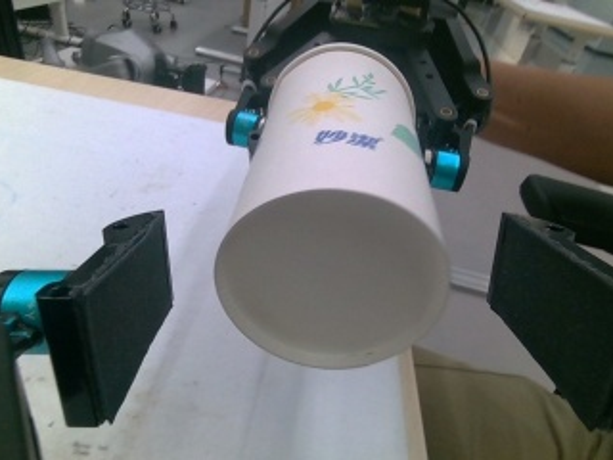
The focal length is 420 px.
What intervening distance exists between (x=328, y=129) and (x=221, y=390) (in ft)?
0.573

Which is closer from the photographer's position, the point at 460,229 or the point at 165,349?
the point at 165,349

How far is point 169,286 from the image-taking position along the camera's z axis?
107 mm

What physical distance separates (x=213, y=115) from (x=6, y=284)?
478 mm

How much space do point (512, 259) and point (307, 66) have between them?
10.8cm

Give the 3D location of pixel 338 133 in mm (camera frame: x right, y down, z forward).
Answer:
(8, -26, 111)

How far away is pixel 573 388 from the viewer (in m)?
0.078

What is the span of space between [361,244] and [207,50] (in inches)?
114.24

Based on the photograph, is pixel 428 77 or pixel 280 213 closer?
pixel 280 213

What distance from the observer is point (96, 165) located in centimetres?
37.8

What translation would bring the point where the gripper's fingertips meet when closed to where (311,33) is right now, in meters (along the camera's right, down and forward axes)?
(-0.004, -0.105, 0.093)

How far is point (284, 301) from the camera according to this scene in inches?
3.66

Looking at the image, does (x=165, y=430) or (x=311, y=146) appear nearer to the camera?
(x=311, y=146)

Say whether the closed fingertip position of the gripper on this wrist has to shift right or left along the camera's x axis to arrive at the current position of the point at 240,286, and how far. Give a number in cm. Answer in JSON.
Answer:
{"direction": "left", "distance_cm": 2.0}

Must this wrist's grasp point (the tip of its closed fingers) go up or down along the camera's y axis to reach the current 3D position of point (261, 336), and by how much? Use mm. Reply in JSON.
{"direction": "down", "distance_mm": 21}

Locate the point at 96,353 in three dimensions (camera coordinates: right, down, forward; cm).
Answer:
(-3.6, 2.1, 7.0)

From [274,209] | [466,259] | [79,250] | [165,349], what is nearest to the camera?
[274,209]

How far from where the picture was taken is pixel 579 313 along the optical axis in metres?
0.078

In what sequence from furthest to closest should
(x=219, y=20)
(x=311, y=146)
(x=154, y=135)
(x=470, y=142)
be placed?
1. (x=219, y=20)
2. (x=154, y=135)
3. (x=470, y=142)
4. (x=311, y=146)

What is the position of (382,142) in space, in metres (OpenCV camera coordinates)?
(0.020, -0.023, 0.111)

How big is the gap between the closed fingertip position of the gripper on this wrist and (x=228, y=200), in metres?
0.274

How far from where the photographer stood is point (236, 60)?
2594 mm

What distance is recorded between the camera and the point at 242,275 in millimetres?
86

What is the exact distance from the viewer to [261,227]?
81mm

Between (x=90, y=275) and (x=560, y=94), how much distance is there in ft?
1.163

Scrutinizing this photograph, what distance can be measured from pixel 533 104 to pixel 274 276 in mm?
314

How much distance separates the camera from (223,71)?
2341 mm
